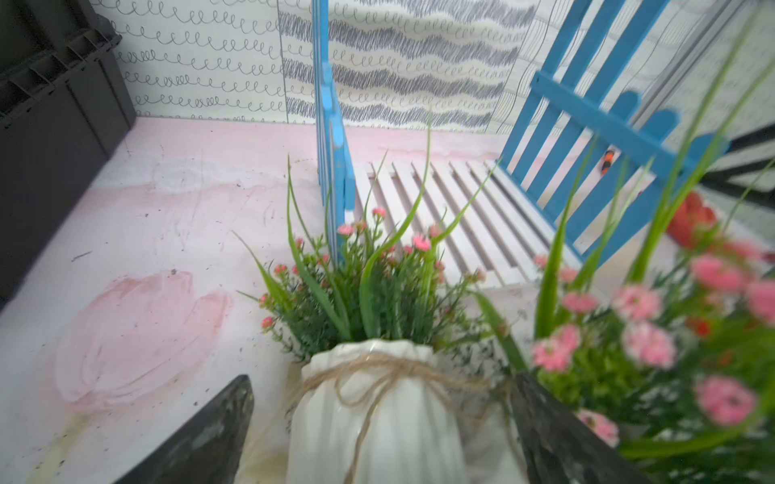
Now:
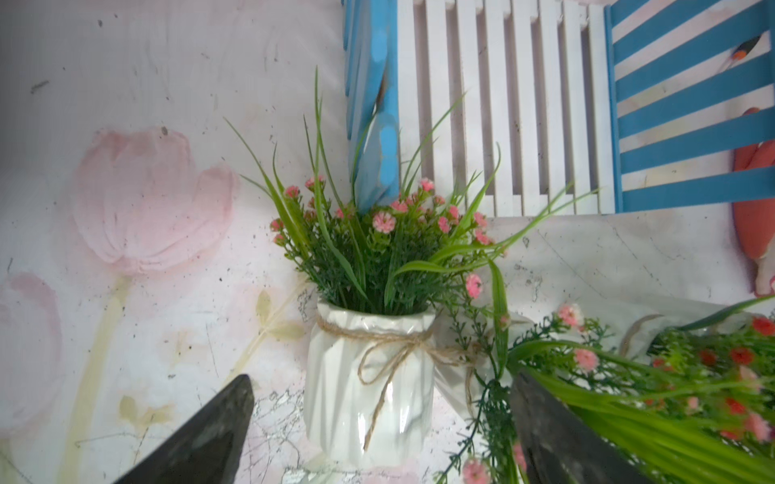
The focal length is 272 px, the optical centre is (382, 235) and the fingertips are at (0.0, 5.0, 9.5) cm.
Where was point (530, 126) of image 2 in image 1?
[480, 229]
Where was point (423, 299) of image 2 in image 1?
[419, 333]
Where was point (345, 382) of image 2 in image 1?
[329, 424]
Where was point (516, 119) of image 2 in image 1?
[467, 226]
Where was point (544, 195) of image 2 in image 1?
[514, 267]
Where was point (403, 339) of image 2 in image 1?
[391, 361]
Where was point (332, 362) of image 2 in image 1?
[314, 410]
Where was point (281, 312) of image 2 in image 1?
[264, 438]
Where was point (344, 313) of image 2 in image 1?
[326, 353]
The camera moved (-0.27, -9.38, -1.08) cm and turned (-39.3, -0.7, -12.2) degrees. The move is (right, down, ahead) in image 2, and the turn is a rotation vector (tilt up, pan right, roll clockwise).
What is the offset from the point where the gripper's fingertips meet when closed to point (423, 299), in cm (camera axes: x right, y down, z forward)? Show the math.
Match in image 1: (419, 333)
Lens distortion: small
With the camera's turn undone = (419, 333) rotated by (39.3, 0.7, 12.2) degrees = (421, 146)
Parallax in y = 146 − 299 = -153 px
Pixels from centre = 146 − 235 = -89 px
Depth = (focal length × move down − pixels from centre × move ahead) ÷ parallax = (272 × (-9.38) − (-89) × (-1.08)) ÷ (-153) = (-2551.36 − 96.12) ÷ (-153) = -2647.48 ÷ (-153) = 17.3 cm
Right of the camera ≈ 2.6 cm
Down from the camera ≈ 3.8 cm
Offset = (right, down, depth) − fingertips = (2.6, 3.8, 17.3) − (0.0, 5.0, 9.5) = (2.6, -1.2, 7.8) cm
Would closing now pinch that exact spot? no
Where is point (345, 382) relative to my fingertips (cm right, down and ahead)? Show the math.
Match in image 1: (329, 424)
Lens distortion: small
With the camera's turn undone = (329, 424) rotated by (39.3, 0.7, 12.2) degrees = (327, 203)
Parallax in y = 203 − 382 = -179 px
Pixels from centre = 203 − 235 = -32 px
Depth = (focal length × move down − pixels from centre × move ahead) ÷ parallax = (272 × (-9.38) − (-32) × (-1.08)) ÷ (-179) = (-2551.36 − 34.56) ÷ (-179) = -2585.92 ÷ (-179) = 14.4 cm
Right of the camera ≈ -2.0 cm
Down from the camera ≈ 7.3 cm
Offset = (right, down, depth) − fingertips = (-2.0, 7.3, 14.4) − (0.0, 5.0, 9.5) = (-2.0, 2.3, 4.9) cm
Would closing now pinch that exact spot? no
